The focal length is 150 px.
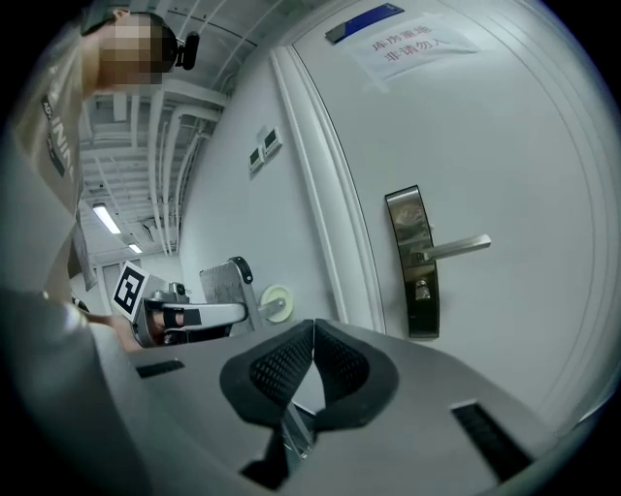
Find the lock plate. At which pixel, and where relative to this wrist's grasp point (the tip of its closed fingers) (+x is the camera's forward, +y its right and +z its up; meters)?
(411, 263), offset (0.157, 0.209, 0.024)

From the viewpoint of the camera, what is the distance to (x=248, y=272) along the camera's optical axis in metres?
0.356

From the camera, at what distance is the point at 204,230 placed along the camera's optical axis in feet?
3.902

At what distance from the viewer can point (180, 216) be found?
7.663 feet

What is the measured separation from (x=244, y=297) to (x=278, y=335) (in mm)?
319

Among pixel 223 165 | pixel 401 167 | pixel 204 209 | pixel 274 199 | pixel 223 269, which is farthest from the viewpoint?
pixel 204 209

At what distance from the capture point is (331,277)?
0.365 metres

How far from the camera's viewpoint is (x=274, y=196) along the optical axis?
19.61 inches

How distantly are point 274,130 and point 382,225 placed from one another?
49.9 cm

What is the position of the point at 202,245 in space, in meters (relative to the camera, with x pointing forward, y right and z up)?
(1.325, -1.138, 0.032)

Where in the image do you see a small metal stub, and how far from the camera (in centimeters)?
(422, 290), 25.4 centimeters

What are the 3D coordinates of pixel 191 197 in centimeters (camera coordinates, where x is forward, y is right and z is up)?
(152.1, -153.9, 66.3)

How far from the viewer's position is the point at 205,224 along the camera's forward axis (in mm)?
1150

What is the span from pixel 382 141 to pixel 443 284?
32.9 centimetres

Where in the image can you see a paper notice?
[411,45]

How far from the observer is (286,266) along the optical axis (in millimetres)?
507

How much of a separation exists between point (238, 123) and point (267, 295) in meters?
0.910

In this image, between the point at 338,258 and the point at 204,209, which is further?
the point at 204,209

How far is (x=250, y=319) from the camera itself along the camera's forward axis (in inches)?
13.34
